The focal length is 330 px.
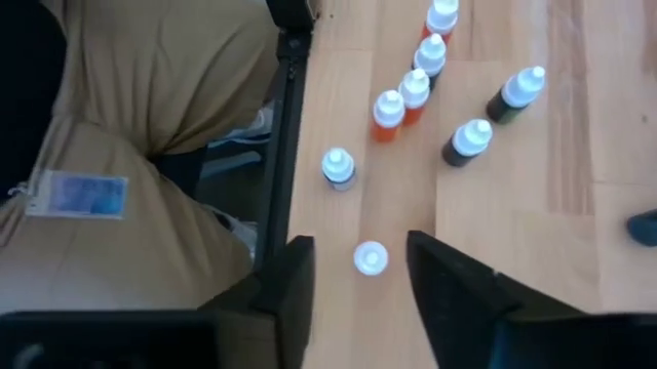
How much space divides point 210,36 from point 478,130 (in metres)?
0.46

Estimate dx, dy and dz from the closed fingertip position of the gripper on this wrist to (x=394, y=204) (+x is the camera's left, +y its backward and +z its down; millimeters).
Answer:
(-29, -97, -7)

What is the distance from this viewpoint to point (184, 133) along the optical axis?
557mm

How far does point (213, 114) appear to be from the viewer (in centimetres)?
55.4

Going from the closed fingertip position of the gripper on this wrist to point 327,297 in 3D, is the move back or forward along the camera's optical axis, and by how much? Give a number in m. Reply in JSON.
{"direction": "forward", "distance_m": 0.089}

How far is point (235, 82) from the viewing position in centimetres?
53.6

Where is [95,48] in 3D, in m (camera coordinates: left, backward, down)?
(0.326, -0.456, -0.191)

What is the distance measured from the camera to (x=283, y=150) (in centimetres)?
22.0

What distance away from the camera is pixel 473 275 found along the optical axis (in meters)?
0.07

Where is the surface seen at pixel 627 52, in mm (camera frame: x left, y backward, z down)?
(-191, -212, -86)

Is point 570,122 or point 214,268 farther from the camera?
point 214,268

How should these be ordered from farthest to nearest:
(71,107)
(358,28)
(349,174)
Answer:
(71,107) > (358,28) > (349,174)

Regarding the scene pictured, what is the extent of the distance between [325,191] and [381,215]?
0.04 m

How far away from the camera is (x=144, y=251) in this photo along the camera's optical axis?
449 mm

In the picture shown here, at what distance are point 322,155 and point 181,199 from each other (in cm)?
36.8

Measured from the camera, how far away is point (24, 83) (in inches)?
15.77

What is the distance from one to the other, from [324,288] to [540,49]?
0.21 metres

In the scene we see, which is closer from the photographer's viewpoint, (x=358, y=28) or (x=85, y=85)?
(x=358, y=28)

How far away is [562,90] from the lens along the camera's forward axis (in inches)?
8.30

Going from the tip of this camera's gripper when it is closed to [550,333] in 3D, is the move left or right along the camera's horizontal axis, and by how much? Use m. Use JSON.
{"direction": "right", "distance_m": 0.021}

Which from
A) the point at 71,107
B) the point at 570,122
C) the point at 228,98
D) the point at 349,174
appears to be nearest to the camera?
the point at 349,174

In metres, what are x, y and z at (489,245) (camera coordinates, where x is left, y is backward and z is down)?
(-0.094, -0.196, 0.035)

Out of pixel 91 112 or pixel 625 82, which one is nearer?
pixel 625 82

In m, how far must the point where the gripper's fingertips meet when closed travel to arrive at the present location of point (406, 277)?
0.10

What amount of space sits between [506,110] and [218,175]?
88.3 centimetres

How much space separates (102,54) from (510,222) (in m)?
0.54

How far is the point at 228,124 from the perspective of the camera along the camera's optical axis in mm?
596
